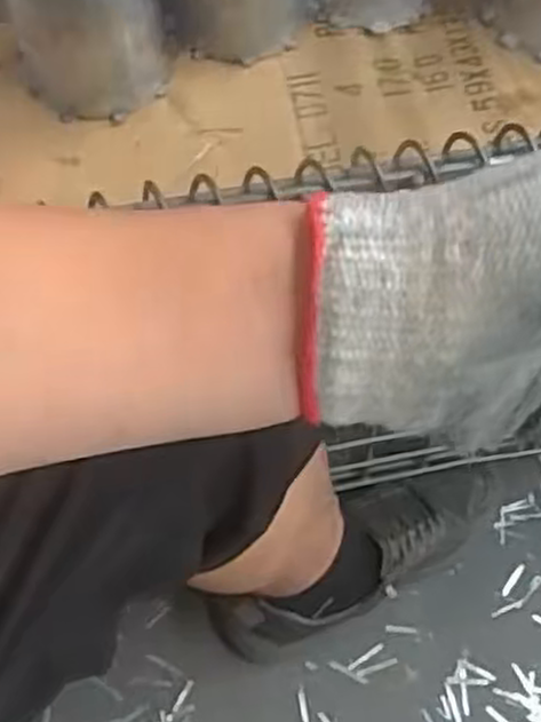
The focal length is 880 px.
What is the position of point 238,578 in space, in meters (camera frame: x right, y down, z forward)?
(-0.017, 0.121, 0.499)

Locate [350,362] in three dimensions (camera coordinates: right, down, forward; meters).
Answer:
(0.023, 0.000, 0.252)

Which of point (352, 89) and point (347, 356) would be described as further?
point (352, 89)

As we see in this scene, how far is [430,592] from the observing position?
0.794 metres

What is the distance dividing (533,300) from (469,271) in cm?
1.8

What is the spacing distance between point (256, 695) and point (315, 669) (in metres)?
0.054

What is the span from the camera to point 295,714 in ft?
2.508

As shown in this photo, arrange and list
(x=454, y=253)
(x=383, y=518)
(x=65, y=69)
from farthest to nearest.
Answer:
(x=383, y=518), (x=65, y=69), (x=454, y=253)

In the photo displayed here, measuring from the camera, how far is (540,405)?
0.928 ft

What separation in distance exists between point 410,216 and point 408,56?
0.351 m

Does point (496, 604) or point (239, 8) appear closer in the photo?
point (239, 8)

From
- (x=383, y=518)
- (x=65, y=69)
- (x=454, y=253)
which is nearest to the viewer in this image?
(x=454, y=253)

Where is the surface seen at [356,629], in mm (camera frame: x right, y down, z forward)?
(77, 237, 787)

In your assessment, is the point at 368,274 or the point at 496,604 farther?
the point at 496,604

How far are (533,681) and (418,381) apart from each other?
1.975ft

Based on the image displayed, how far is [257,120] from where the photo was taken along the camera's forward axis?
0.532 meters

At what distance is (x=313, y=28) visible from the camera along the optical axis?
0.566 meters

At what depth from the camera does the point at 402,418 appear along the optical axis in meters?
0.264

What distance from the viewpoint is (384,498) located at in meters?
0.753

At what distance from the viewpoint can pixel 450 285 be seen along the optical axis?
0.763 feet

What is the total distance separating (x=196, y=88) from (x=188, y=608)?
46.2 centimetres

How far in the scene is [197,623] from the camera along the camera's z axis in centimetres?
79.1

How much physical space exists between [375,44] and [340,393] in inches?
14.65
